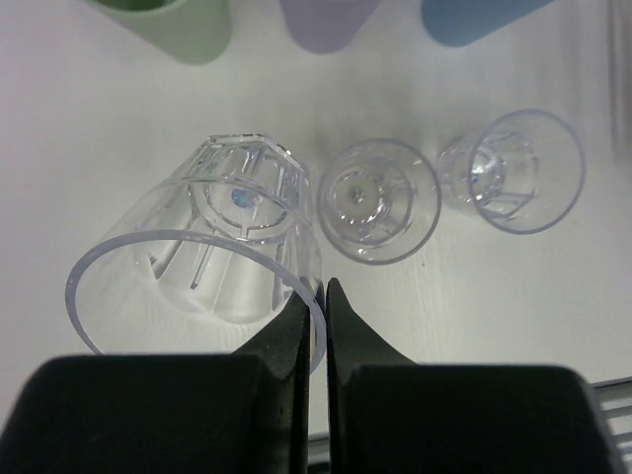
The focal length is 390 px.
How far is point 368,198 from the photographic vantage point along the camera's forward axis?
0.342 m

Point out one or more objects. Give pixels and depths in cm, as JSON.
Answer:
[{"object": "mint green cup", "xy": [173, 25], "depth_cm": 21.2}, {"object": "lavender cup", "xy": [326, 21], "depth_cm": 31.9}, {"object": "blue cup", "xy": [484, 15], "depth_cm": 25.5}, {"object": "desk", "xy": [119, 118], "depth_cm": 31.8}]

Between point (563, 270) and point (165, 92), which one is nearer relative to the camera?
point (165, 92)

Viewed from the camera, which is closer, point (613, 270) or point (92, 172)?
point (92, 172)

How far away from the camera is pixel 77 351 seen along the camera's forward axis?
343mm

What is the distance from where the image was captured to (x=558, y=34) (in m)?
0.335

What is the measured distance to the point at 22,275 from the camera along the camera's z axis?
0.330 meters

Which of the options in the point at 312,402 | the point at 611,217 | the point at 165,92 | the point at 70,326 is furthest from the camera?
the point at 611,217

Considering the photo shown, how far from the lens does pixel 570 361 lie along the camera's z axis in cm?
37.9

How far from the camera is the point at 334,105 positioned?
0.330m

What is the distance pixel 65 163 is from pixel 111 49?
101 millimetres

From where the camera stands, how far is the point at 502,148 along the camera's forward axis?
1.108 ft

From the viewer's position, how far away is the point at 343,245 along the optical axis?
34.6 centimetres

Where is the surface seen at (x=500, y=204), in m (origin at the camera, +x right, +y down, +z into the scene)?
(0.162, -0.031, 0.350)

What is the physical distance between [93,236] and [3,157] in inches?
3.71

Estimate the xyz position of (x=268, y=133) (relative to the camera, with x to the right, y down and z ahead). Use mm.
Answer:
(-46, -89, 328)

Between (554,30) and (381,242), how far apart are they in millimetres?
239

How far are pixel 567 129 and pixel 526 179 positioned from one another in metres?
0.090
